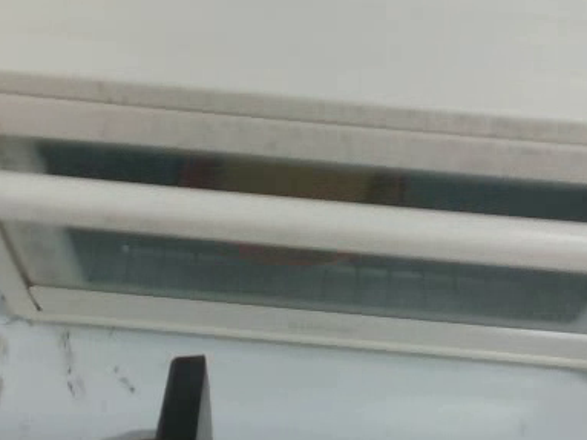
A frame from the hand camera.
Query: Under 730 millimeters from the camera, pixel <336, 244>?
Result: Yes.
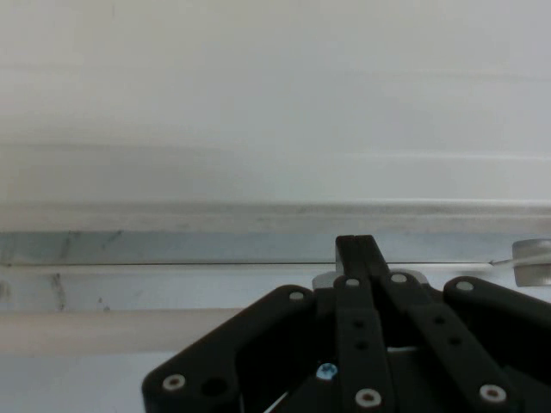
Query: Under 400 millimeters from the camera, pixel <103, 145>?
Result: Yes.
